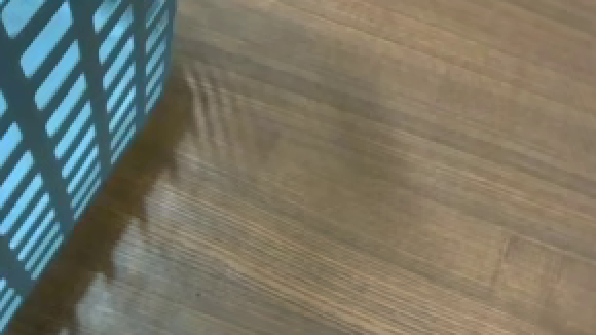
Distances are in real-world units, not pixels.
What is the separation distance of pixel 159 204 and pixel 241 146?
65mm

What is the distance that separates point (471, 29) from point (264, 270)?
0.24m

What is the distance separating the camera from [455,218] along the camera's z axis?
433 mm

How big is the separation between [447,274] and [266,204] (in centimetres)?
12.1

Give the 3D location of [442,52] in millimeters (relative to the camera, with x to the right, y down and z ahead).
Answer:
(106, -84, 485)

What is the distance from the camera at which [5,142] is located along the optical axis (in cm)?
22.2

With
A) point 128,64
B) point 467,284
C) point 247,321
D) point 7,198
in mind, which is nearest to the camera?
point 7,198

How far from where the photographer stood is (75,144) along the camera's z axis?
0.947ft

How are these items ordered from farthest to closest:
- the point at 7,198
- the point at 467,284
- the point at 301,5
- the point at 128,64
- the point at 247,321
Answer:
1. the point at 301,5
2. the point at 467,284
3. the point at 247,321
4. the point at 128,64
5. the point at 7,198

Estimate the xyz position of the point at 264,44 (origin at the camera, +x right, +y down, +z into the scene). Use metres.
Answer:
(-0.024, -0.087, 0.469)

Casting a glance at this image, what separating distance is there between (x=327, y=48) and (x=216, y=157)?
116 millimetres

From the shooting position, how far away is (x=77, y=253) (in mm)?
394

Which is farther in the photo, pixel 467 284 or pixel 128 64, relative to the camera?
pixel 467 284

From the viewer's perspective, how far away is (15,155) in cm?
23.3

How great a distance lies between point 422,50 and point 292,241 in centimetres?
17.5

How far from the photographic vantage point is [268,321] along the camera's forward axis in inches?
15.43

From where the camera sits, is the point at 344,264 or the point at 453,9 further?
the point at 453,9

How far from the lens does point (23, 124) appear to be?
0.742 feet

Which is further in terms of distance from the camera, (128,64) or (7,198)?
(128,64)

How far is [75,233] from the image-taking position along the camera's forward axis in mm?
399

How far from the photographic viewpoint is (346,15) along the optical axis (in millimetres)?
488

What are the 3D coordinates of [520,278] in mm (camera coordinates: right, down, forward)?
(141, 70, 422)

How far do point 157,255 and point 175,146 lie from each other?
7.2 cm
